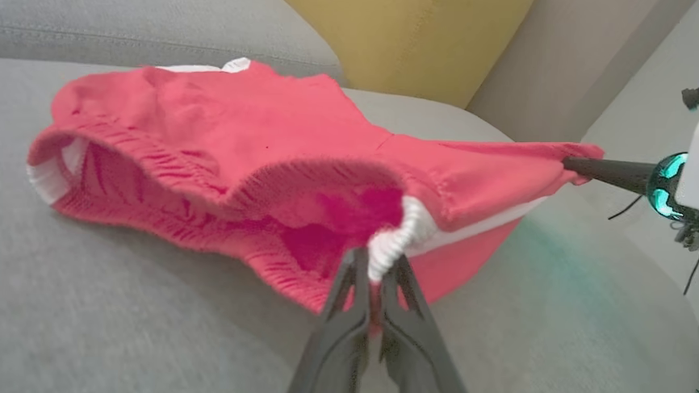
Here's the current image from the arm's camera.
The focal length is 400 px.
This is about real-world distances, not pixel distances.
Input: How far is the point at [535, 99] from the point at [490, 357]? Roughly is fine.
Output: I'd say 711 millimeters.
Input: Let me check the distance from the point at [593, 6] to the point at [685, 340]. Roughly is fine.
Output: It's about 611 millimeters.
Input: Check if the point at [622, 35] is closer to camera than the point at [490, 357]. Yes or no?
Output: no
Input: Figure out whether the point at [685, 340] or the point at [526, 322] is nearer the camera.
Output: The closer one is the point at [526, 322].
